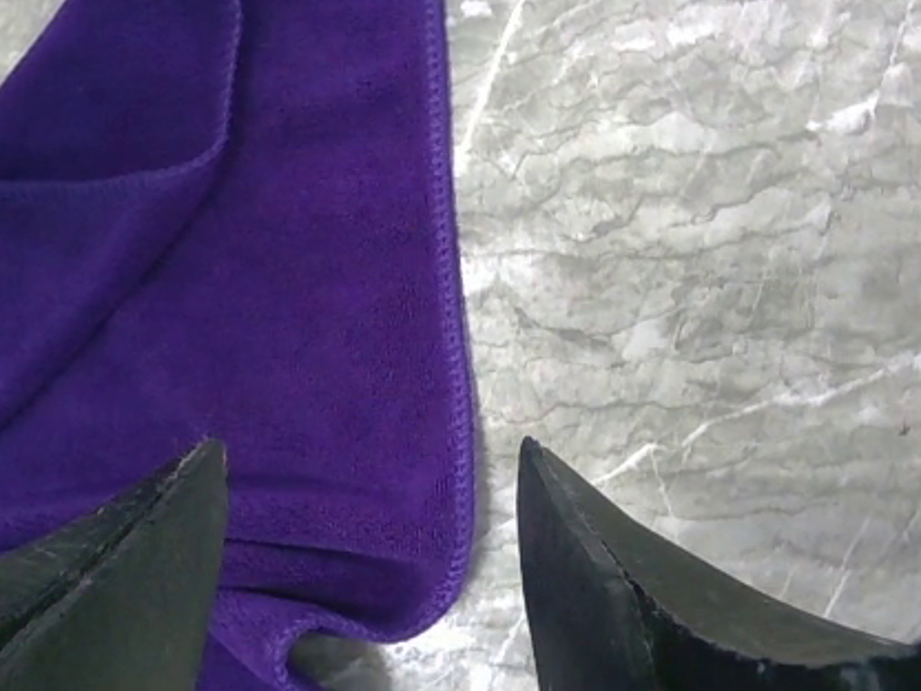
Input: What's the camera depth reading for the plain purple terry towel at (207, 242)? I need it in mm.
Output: 269 millimeters.
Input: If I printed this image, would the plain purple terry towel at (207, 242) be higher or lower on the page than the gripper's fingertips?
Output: Higher.
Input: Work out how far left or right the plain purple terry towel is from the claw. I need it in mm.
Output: 55 millimeters to the left.
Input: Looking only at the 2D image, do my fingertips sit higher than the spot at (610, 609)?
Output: Yes.
